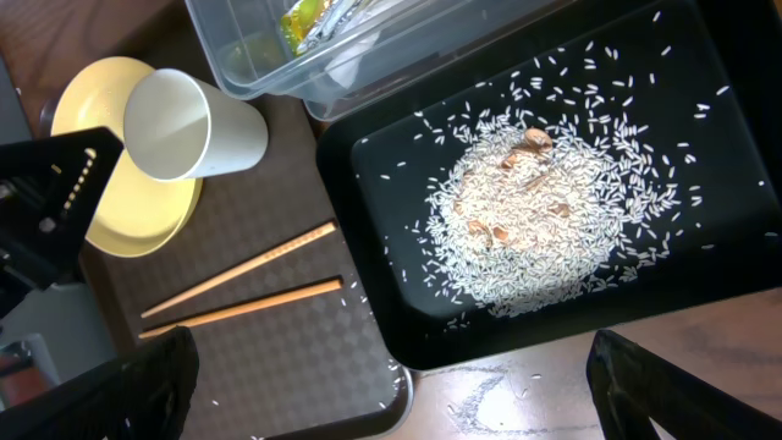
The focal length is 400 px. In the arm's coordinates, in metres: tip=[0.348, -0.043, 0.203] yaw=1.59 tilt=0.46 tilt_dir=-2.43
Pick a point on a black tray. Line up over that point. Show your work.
Black tray: pixel (723, 37)
Going straight down, the gripper lands at: (474, 243)
Error right in the picture: about 0.145 m
Error up in the picture: about 0.130 m
Picture right, in the arm's axes = (cos(yaw), sin(yaw)) = (cos(1.59), sin(1.59)) = (-0.019, 1.000)
Picture up, in the arm's axes = (-sin(yaw), cos(yaw)) = (-1.000, -0.019)
Move = error right * picture right + error up * picture up = 0.145 * (-0.019, 1.000) + 0.130 * (-1.000, -0.019) = (-0.133, 0.143) m
New position = tip + move = (0.348, -0.043) + (-0.133, 0.143) = (0.215, 0.100) m
Distance to move = sqrt((-0.133)^2 + 0.143^2) = 0.195 m
Lined up to begin with (within 0.02 m)? 0.195 >= 0.02, so no
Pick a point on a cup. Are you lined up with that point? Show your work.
Cup: pixel (197, 132)
Going straight down, the gripper lands at: (474, 243)
Error right in the picture: about -0.199 m
Error up in the picture: about 0.081 m
Picture right, in the arm's axes = (cos(yaw), sin(yaw)) = (cos(1.59), sin(1.59)) = (-0.019, 1.000)
Picture up, in the arm's axes = (-sin(yaw), cos(yaw)) = (-1.000, -0.019)
Move = error right * picture right + error up * picture up = -0.199 * (-0.019, 1.000) + 0.081 * (-1.000, -0.019) = (-0.077, -0.201) m
New position = tip + move = (0.348, -0.043) + (-0.077, -0.201) = (0.271, -0.244) m
Distance to move = sqrt((-0.077)^2 + (-0.201)^2) = 0.215 m
Lined up (within 0.02 m)? 0.215 >= 0.02, so no
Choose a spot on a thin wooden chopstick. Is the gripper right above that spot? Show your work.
Thin wooden chopstick: pixel (321, 231)
Going straight down, the gripper lands at: (474, 243)
Error right in the picture: about -0.124 m
Error up in the picture: about 0.003 m
Picture right, in the arm's axes = (cos(yaw), sin(yaw)) = (cos(1.59), sin(1.59)) = (-0.019, 1.000)
Picture up, in the arm's axes = (-sin(yaw), cos(yaw)) = (-1.000, -0.019)
Move = error right * picture right + error up * picture up = -0.124 * (-0.019, 1.000) + 0.003 * (-1.000, -0.019) = (-0.001, -0.124) m
New position = tip + move = (0.348, -0.043) + (-0.001, -0.124) = (0.347, -0.167) m
Distance to move = sqrt((-0.001)^2 + (-0.124)^2) = 0.124 m
Lined up (within 0.02 m)? 0.124 >= 0.02, so no
